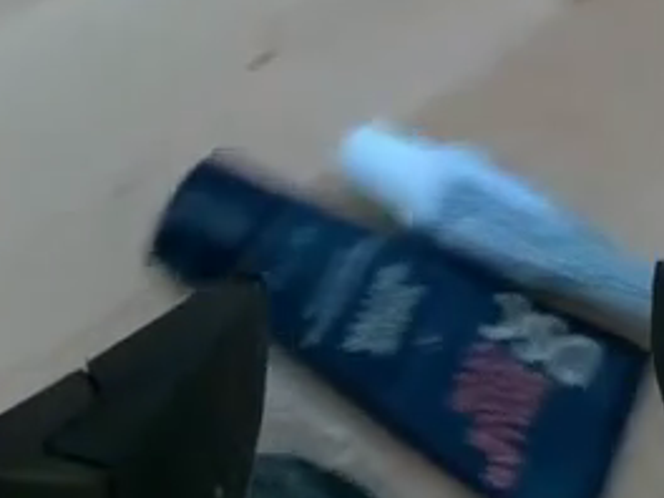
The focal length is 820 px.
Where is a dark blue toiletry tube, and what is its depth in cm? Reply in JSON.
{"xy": [491, 378], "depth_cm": 16.1}
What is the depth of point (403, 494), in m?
0.160
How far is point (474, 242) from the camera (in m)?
0.169
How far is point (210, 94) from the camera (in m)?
0.201
